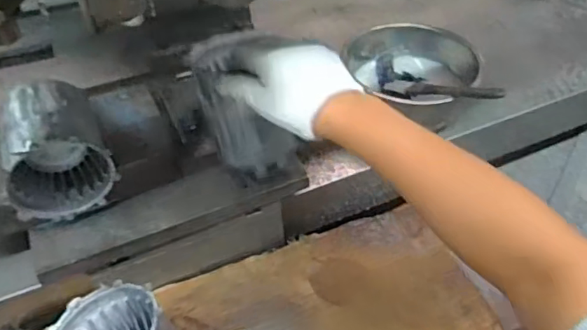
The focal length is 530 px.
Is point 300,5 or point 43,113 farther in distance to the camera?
point 300,5

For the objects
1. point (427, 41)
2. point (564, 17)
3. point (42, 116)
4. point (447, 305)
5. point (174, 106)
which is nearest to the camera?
point (42, 116)

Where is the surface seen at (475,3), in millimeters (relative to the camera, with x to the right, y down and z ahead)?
(414, -370, 1171)

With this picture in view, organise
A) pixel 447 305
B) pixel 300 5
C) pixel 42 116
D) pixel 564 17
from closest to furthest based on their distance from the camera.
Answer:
1. pixel 42 116
2. pixel 447 305
3. pixel 564 17
4. pixel 300 5

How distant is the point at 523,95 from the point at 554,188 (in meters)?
0.160

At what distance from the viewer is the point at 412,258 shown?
62.2cm

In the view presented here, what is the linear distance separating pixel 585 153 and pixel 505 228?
60.8 centimetres

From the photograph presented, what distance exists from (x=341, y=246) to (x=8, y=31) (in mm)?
423

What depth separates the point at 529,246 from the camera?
1.189ft

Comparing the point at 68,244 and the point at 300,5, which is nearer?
the point at 68,244

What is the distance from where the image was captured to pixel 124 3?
0.317m

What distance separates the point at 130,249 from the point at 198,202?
0.081 m

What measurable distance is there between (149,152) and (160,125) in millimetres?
39

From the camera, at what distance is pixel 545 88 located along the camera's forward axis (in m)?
0.778

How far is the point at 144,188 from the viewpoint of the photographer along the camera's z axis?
23.16 inches

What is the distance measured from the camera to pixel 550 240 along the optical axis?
0.357 meters

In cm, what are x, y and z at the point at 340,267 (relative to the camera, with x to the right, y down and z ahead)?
(5.5, 11.9, 61.9)

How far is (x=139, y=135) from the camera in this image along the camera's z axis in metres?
0.599

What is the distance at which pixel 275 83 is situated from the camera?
1.513ft

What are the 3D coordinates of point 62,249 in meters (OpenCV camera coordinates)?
(-0.222, 0.082, 0.548)

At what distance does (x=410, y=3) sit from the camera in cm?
121.3

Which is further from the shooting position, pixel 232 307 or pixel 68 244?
pixel 232 307

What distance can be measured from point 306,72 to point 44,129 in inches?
9.91
